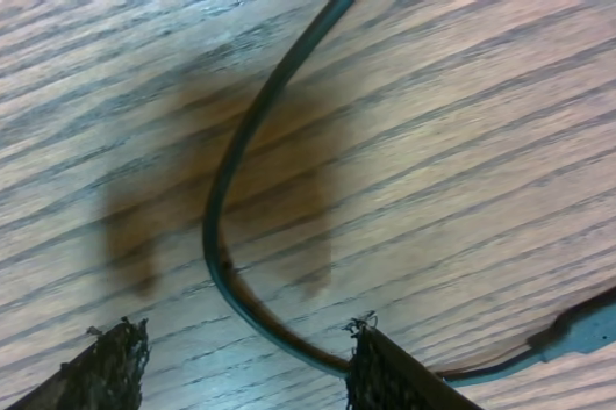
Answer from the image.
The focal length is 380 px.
Q: The small plug @ 582,331 within 2 inches of the fingers' ends? (yes/no)
A: No.
